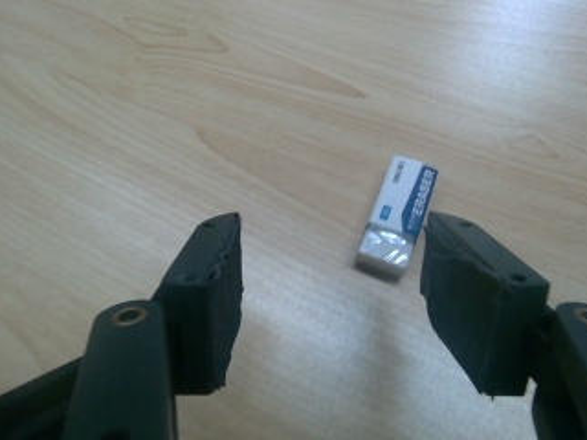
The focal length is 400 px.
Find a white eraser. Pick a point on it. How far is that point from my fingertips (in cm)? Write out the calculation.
Where the fingertips would meet: pixel (329, 250), depth ≈ 11.2 cm
White eraser: pixel (400, 209), depth ≈ 14.1 cm
Forward = object depth − fingertip depth = 14.1 − 11.2 = 2.9 cm
Right of the fingertips ≈ 2.7 cm
Down from the fingertips ≈ -1.2 cm
Total distance = √(forward² + right² + down²) = √(2.9² + 2.7² + (-1.2)²) = 4.1 cm
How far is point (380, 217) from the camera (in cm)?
14.0
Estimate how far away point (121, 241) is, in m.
0.15
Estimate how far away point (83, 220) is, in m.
0.15
